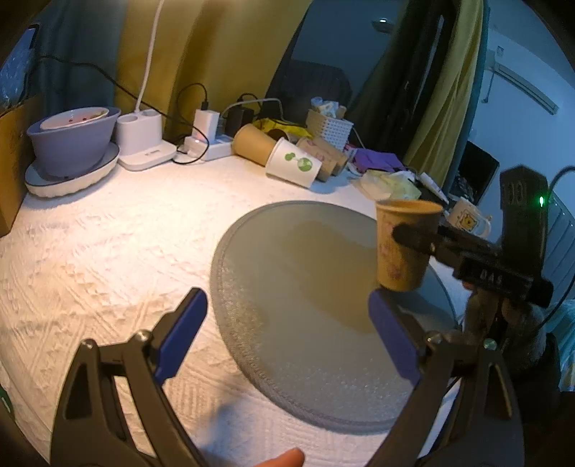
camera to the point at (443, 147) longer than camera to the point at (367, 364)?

yes

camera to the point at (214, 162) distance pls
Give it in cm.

37.6

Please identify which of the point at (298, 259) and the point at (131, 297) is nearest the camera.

point at (131, 297)

